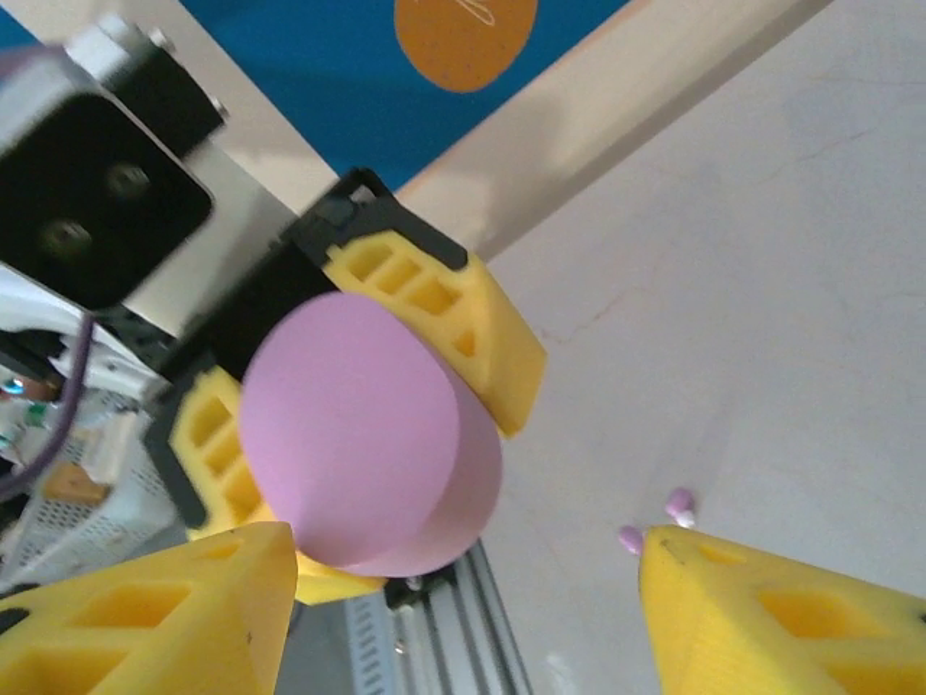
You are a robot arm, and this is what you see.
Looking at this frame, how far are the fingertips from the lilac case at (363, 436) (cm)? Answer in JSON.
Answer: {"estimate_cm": 2.6}
